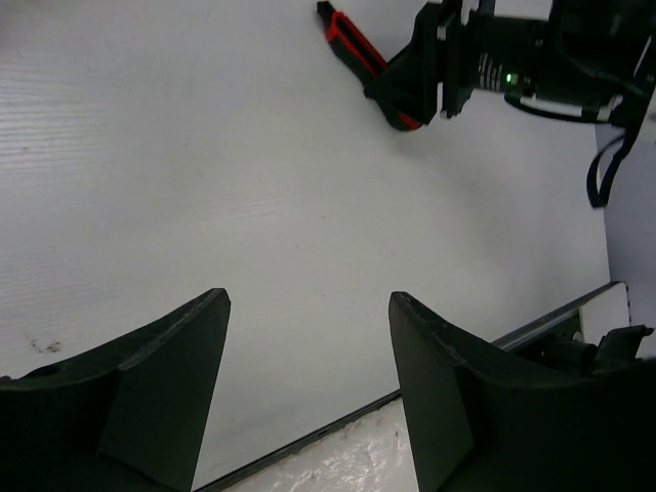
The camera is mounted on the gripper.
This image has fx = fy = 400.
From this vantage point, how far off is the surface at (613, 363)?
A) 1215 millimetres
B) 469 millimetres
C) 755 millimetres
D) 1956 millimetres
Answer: B
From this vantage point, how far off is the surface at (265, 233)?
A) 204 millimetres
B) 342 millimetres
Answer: B
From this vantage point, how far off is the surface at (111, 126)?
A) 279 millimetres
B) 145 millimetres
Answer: A
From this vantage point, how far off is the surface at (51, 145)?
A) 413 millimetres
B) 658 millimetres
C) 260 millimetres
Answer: C
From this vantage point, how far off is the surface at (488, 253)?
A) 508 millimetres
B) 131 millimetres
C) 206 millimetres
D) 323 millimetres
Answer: A
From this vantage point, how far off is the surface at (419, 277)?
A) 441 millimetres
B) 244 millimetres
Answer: A
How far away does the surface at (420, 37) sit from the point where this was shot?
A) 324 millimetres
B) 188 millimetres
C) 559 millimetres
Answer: A
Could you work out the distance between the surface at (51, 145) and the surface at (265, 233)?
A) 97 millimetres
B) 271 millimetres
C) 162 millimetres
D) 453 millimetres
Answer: C
